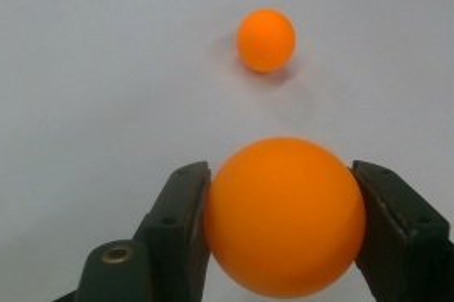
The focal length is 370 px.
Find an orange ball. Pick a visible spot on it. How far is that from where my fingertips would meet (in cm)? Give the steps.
Where the fingertips would meet: at (276, 193), depth ≈ 11.4 cm
Orange ball: at (265, 32), depth ≈ 22.9 cm
Forward = object depth − fingertip depth = 22.9 − 11.4 = 11.5 cm
Right of the fingertips ≈ 0.3 cm
Down from the fingertips ≈ -9.3 cm
Total distance = √(forward² + right² + down²) = √(11.5² + 0.3² + (-9.3)²) = 14.8 cm
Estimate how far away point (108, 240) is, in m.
0.181
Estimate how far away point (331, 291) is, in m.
0.184
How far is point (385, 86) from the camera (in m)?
0.271
